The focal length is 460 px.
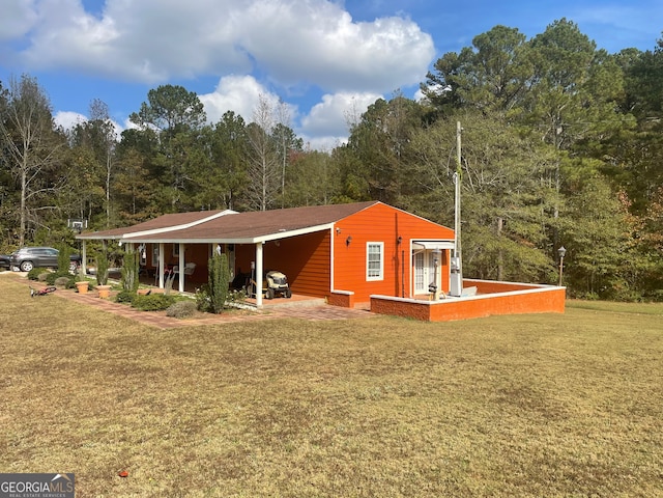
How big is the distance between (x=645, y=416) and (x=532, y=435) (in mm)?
1340

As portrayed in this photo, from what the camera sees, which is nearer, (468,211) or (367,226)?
(367,226)

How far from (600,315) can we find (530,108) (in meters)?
18.1

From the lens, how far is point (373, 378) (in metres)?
5.78

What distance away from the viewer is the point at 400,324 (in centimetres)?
1020

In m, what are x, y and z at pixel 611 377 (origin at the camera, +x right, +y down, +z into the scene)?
(3.53, 1.61, 5.81)

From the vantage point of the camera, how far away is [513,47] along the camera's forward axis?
29.6 metres

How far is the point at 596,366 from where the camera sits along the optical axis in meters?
6.36

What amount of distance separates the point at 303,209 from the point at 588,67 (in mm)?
23237

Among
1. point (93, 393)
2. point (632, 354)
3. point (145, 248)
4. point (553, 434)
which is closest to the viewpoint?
point (553, 434)

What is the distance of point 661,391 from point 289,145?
37290mm

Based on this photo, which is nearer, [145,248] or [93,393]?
[93,393]

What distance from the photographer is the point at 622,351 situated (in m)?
7.51

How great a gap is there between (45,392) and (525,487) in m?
4.98

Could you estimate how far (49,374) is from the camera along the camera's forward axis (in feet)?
19.5

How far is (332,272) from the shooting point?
13.6 meters

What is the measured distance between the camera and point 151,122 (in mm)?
39344

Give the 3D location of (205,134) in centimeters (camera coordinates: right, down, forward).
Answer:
(-1063, -967, 3894)

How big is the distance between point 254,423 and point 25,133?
3705 cm

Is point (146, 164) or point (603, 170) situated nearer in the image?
point (603, 170)

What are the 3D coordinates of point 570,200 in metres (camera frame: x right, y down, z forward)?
(12.85, -2.59, 24.81)

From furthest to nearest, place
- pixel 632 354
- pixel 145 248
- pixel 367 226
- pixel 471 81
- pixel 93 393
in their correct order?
pixel 471 81 → pixel 145 248 → pixel 367 226 → pixel 632 354 → pixel 93 393

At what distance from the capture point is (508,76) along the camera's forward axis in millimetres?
28797
